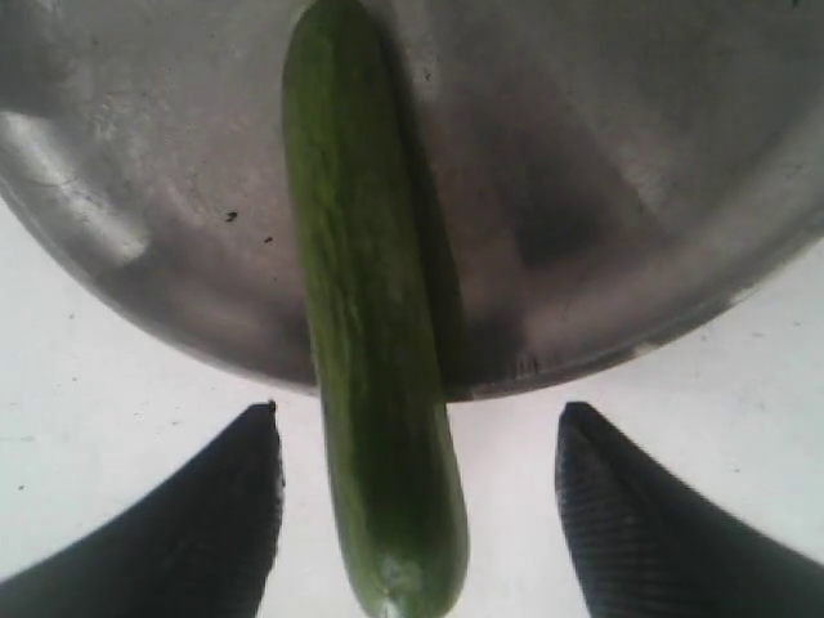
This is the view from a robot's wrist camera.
[request] How far from the tips of my gripper is the vegetable? I need it in cm.
[reply] Approximately 4.0 cm.
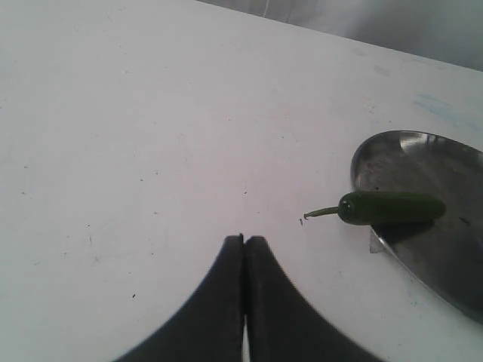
[request] How far from the tips of my gripper is the vegetable at column 392, row 207? I need it in cm.
[reply] Approximately 24.6 cm.
